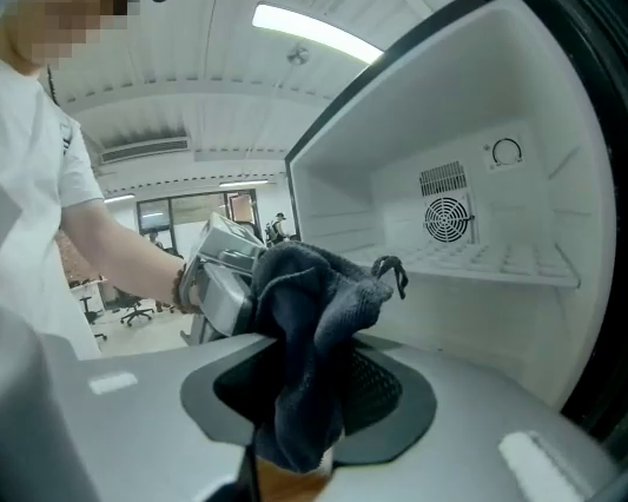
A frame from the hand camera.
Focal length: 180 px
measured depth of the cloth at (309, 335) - 9 cm
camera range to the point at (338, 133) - 22 cm
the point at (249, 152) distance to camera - 337 cm
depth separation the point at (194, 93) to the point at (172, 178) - 221 cm
